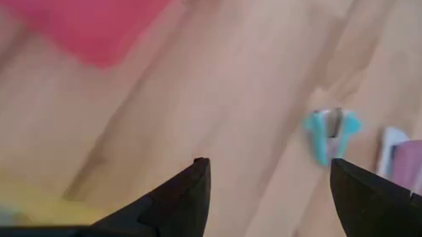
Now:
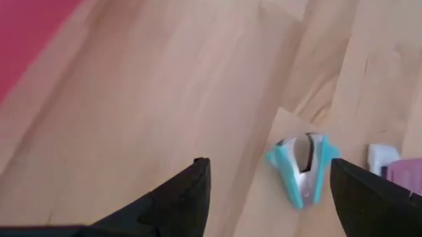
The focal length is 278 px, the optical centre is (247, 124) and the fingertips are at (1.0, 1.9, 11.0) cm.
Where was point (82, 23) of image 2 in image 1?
[182, 3]
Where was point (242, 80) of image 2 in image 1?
[291, 62]
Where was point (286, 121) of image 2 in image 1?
[320, 98]
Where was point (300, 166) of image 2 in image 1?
[328, 133]
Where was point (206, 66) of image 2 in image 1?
[266, 47]
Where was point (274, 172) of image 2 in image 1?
[307, 135]
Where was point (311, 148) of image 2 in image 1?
[338, 120]
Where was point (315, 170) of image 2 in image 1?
[339, 138]
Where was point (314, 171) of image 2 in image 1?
[339, 138]
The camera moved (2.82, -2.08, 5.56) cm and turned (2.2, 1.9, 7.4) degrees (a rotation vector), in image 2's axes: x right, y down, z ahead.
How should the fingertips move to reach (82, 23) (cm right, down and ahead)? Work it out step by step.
Same point in image 1: (182, 3)
Lens distortion: small
Corrected for the turn = (182, 3) rotated by (-2.2, -1.9, -7.4) degrees = (159, 24)
Shift in x = 159 - 82 = 77 px
Pixels from centre = 159 - 247 = -88 px
Depth = (focal length × move right - pixels from centre × move ahead) / shift = (278 × 2.82 - (-88) × 5.56) / 77 = (783.96 - (-489.28)) / 77 = 1273.24 / 77 = 16.5 cm
Right of the camera ≈ -9.9 cm
Down from the camera ≈ -6.1 cm
From the fingertips = (right, down, depth) - fingertips = (-9.9, -6.1, 16.5) - (1.0, 1.9, 11.0) = (-10.9, -8.0, 5.5) cm
Between the fingers? no
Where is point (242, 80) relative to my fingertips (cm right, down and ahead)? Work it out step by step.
Same point in image 1: (291, 62)
Lens distortion: small
Corrected for the turn = (291, 62) rotated by (-2.2, -1.9, -7.4) degrees = (274, 69)
Shift in x = 274 - 242 = 32 px
Pixels from centre = 274 - 247 = 27 px
Depth = (focal length × move right - pixels from centre × move ahead) / shift = (278 × 2.82 - 27 × 5.56) / 32 = (783.96 - 150.12) / 32 = 633.84 / 32 = 19.8 cm
Right of the camera = (x - centre x) × depth / focal length = (242 - 247) × 19.8 / 278 = -0.4 cm
Down from the camera = (y - centre y) × depth / focal length = (80 - 124) × 19.8 / 278 = -3.1 cm
From the fingertips = (right, down, depth) - fingertips = (-0.4, -3.1, 19.8) - (1.0, 1.9, 11.0) = (-1.4, -5.0, 8.8) cm
Between the fingers? no
